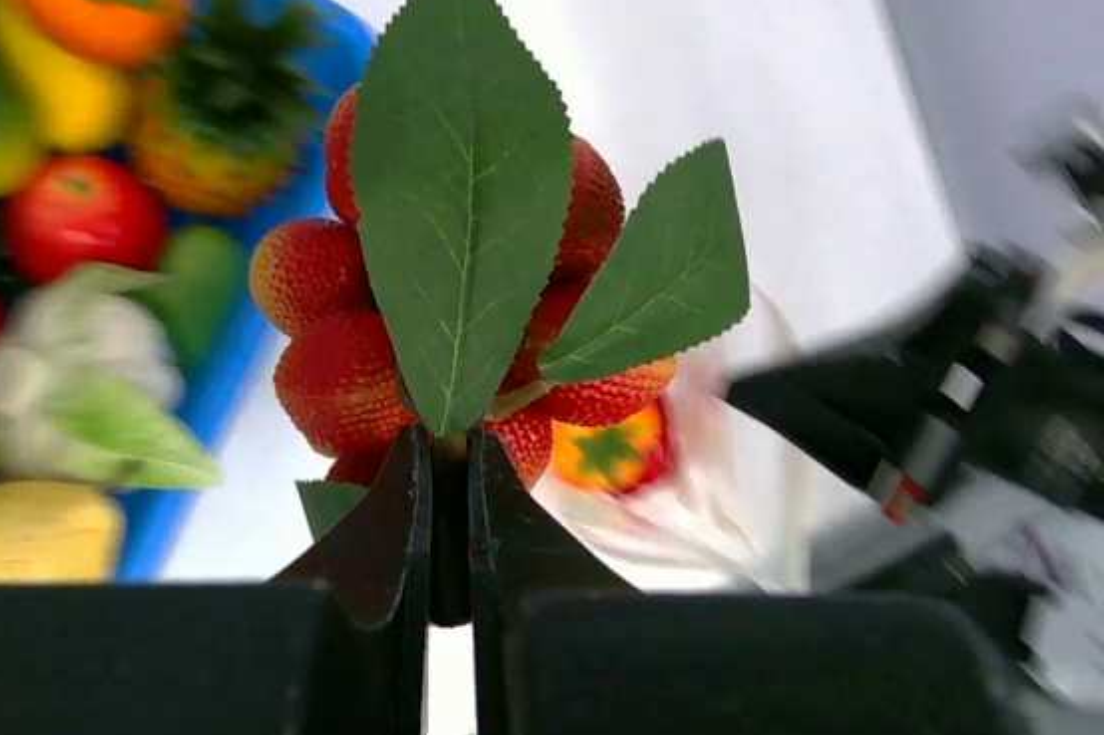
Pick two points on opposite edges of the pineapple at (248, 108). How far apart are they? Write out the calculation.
Real size ≈ 7.9 cm
Edge pixels: (161, 62), (300, 136)
Size in pixels = sqrt((300 - 161)^2 + (136 - 62)^2) = 157 px
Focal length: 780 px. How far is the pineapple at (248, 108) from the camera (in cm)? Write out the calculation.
Depth = focal length * real size / size in pixels = 780 * 7.9 / 157 = 39.2 cm
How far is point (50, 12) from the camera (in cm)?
36.4
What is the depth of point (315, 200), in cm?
41.0
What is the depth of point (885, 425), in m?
0.312
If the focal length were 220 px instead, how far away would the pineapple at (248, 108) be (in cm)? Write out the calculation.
Depth = focal length * real size / size in pixels = 220 * 7.9 / 157 = 11.1 cm
